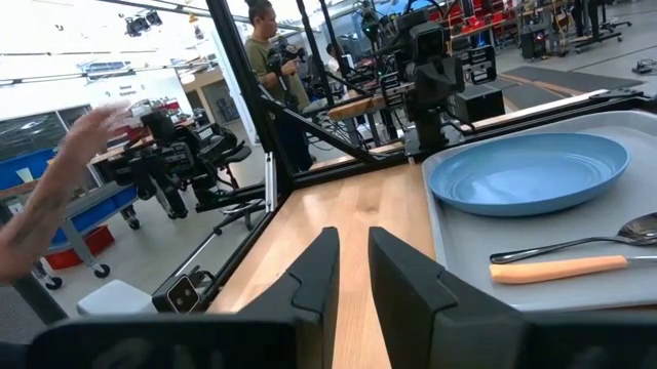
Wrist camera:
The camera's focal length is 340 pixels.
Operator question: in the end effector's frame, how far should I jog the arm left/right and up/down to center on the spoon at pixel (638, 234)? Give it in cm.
right by 29.2, then down by 10.3
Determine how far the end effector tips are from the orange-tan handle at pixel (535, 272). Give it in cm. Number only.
28.8
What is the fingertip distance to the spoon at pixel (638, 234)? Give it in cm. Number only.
36.4
